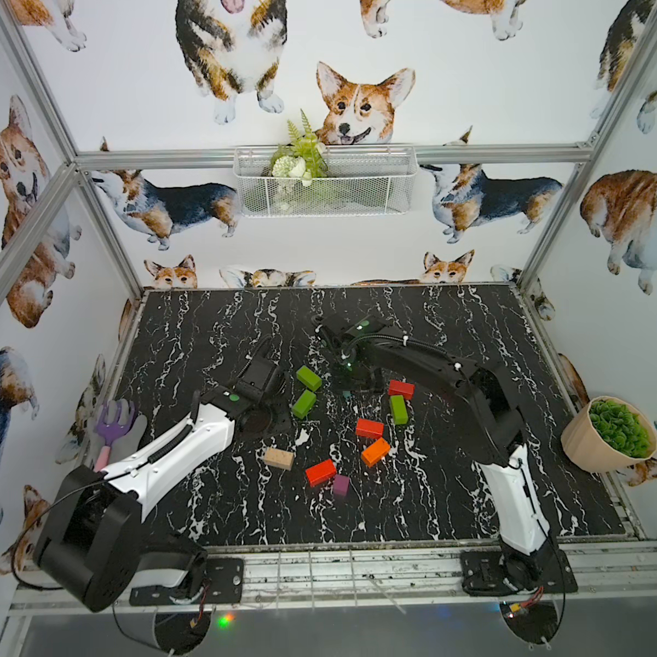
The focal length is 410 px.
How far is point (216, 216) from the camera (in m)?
1.106
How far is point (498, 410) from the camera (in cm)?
58.0
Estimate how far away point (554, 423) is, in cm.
95.5
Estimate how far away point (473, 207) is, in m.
1.090
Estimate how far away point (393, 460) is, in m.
0.901
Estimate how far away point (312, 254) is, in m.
1.212
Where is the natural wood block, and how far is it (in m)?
(281, 459), 0.878 m
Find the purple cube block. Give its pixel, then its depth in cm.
(342, 483), 86.7 cm
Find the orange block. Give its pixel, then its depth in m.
(376, 452), 0.887 m
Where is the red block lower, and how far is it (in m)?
(318, 474), 0.862 m
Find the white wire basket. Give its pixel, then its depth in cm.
(373, 182), 86.7 cm
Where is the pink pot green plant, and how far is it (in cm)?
(589, 434), 81.4 cm
